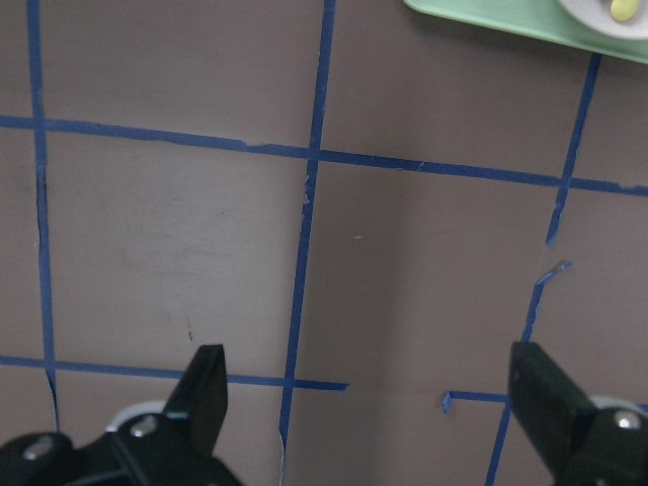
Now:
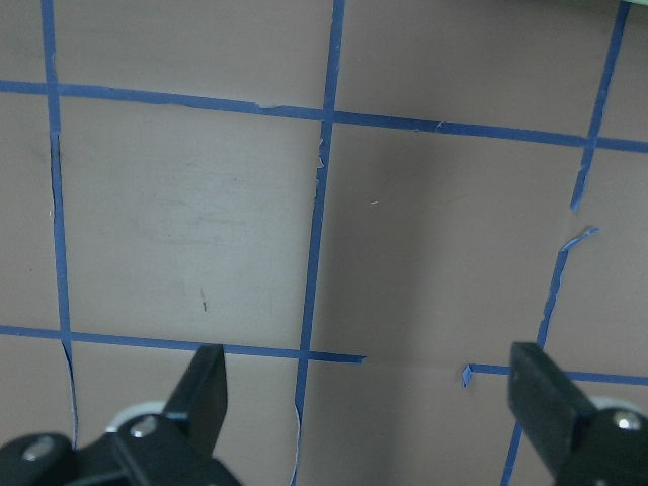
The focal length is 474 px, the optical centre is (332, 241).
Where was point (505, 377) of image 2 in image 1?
[484, 402]
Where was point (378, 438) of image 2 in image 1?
[359, 463]
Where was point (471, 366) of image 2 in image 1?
[451, 393]
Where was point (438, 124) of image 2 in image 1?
[421, 163]
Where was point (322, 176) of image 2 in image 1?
[308, 211]
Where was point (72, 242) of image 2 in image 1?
[57, 273]
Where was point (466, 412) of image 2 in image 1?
[444, 437]
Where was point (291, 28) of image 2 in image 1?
[278, 70]
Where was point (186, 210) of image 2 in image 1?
[173, 243]
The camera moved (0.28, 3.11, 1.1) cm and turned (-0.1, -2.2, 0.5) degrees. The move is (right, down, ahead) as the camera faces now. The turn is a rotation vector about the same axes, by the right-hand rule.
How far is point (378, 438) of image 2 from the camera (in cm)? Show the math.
Match in image 1: (359, 463)
Lens distortion: small
With the camera's turn undone = (359, 463) rotated by (0.1, 2.2, -0.5) degrees = (379, 462)
Parallax in y = 462 - 438 = 24 px
Pixels from centre = 462 - 241 = 221 px
Depth = (focal length * move down - pixels from centre * move ahead) / parallax = (474 * 3.11 - 221 * 1.1) / 24 = (1474.14 - 243.1) / 24 = 1231.04 / 24 = 51.3 cm
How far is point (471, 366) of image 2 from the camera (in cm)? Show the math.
Match in image 1: (451, 393)
Lens distortion: small
With the camera's turn undone = (451, 393) rotated by (0.1, 2.2, -0.5) degrees = (472, 393)
Parallax in y = 393 - 366 = 27 px
Pixels from centre = 393 - 241 = 152 px
Depth = (focal length * move down - pixels from centre * move ahead) / parallax = (474 * 3.11 - 152 * 1.1) / 27 = (1474.14 - 167.2) / 27 = 1306.94 / 27 = 48.4 cm
